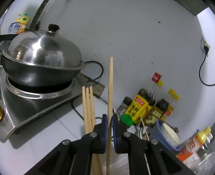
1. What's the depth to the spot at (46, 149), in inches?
roughly 5.4 in
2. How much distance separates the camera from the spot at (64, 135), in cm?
roughly 20.6 cm
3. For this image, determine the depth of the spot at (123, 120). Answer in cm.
roughly 35.5 cm
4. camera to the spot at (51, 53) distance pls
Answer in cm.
roughly 16.5 cm
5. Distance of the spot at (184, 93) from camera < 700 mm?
yes
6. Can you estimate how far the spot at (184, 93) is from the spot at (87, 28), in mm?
roughly 661 mm
